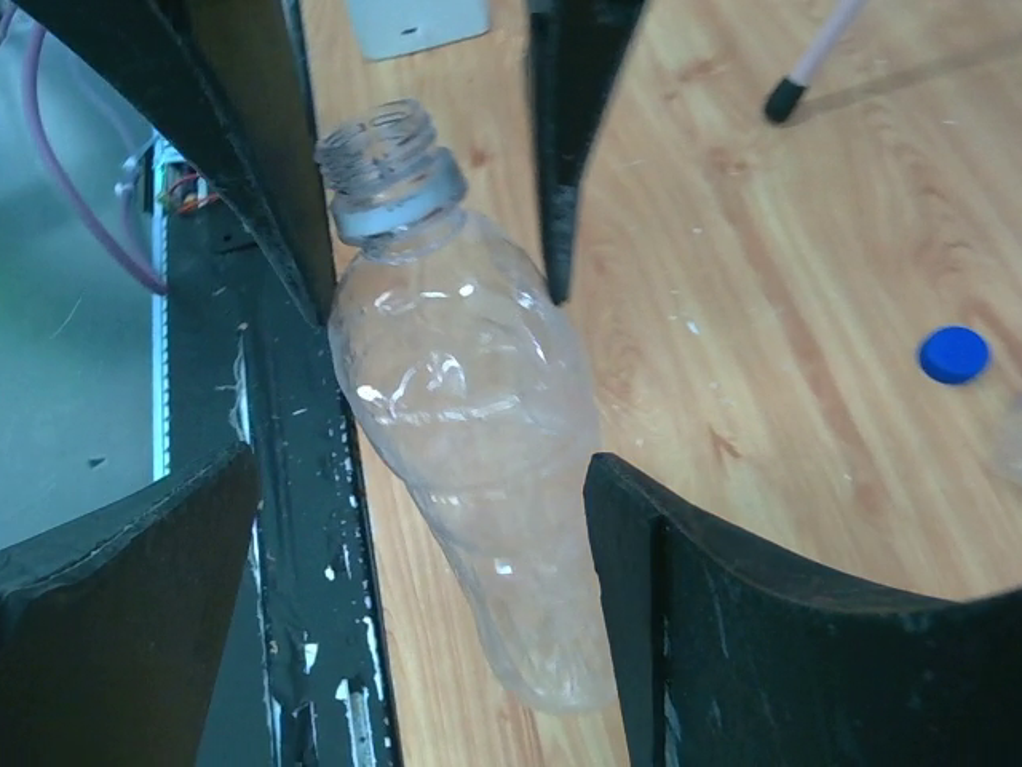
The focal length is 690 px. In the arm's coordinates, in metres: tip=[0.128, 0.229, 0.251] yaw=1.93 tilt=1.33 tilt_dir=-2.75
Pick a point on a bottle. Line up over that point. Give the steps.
Bottle: at (454, 342)
Spot straight below the gripper: (435, 489)
Offset right in the picture ≈ 0.009 m
Offset up in the picture ≈ 0.026 m
Picture right, in the arm's axes = (cos(yaw), sin(yaw)) = (cos(1.93), sin(1.93)) = (-0.352, 0.936)
Picture up, in the arm's axes = (-sin(yaw), cos(yaw)) = (-0.936, -0.352)
Move = offset right × picture right + offset up × picture up = 0.009 × (-0.352, 0.936) + 0.026 × (-0.936, -0.352) = (-0.028, -0.001) m
New position = tip + move = (0.128, 0.229) + (-0.028, -0.001) = (0.100, 0.228) m
Distance to move = √((-0.028)² + (-0.001)²) = 0.028 m
Lined up already (within 0.02 m)? 0.028 ≥ 0.02, so no
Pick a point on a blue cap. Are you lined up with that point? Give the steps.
Blue cap: at (952, 355)
Spot straight below the gripper: (435, 489)
Offset right in the picture ≈ 0.240 m
Offset up in the picture ≈ 0.118 m
Picture right, in the arm's axes = (cos(yaw), sin(yaw)) = (cos(1.93), sin(1.93)) = (-0.352, 0.936)
Picture up, in the arm's axes = (-sin(yaw), cos(yaw)) = (-0.936, -0.352)
Move = offset right × picture right + offset up × picture up = 0.240 × (-0.352, 0.936) + 0.118 × (-0.936, -0.352) = (-0.195, 0.183) m
New position = tip + move = (0.128, 0.229) + (-0.195, 0.183) = (-0.067, 0.412) m
Distance to move = √((-0.195)² + 0.183²) = 0.267 m
Lined up (within 0.02 m)? 0.267 ≥ 0.02, so no
